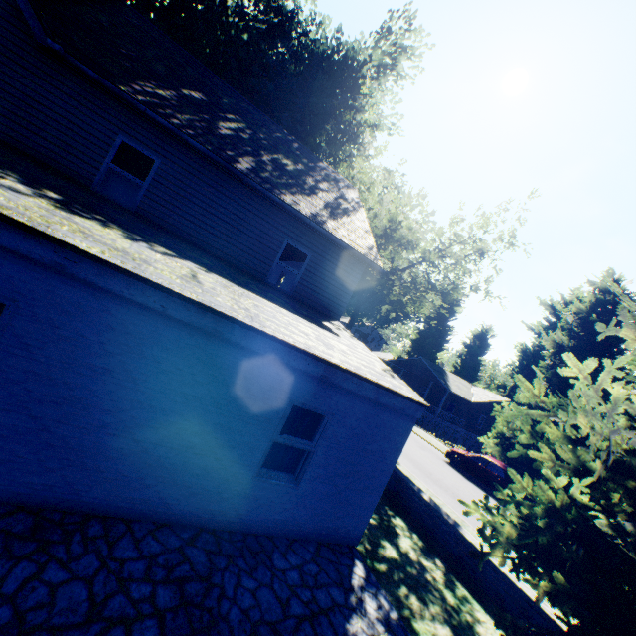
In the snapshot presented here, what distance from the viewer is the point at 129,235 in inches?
232

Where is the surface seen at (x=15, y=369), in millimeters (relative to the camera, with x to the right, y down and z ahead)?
(-3777, 639, 3969)

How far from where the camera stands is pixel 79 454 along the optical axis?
4.42 metres

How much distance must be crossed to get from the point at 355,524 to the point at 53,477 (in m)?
5.56

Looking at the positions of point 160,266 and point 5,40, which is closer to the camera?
point 160,266

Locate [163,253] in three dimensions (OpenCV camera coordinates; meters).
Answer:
(-2.93, -1.21, 6.02)

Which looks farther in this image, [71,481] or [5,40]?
[5,40]

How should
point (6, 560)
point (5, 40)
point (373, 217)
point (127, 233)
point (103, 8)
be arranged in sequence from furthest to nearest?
point (373, 217) → point (103, 8) → point (5, 40) → point (127, 233) → point (6, 560)

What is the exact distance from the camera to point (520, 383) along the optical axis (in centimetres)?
604

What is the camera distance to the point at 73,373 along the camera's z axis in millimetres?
4230

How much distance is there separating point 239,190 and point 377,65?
68.2 ft

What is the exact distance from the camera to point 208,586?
4402 mm

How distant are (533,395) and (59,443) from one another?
303 inches

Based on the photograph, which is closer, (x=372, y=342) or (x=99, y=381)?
(x=99, y=381)

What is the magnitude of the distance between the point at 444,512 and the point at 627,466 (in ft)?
18.4

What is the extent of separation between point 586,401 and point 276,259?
8263mm

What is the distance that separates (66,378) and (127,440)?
48.3 inches

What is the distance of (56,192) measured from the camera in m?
5.73

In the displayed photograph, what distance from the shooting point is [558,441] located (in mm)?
5613

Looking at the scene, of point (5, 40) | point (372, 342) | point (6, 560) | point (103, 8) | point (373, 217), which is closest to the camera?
point (6, 560)

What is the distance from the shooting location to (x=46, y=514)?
169 inches

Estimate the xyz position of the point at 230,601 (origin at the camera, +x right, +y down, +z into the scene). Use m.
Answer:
(-1.20, 3.88, 4.34)

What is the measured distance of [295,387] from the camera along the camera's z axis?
567cm
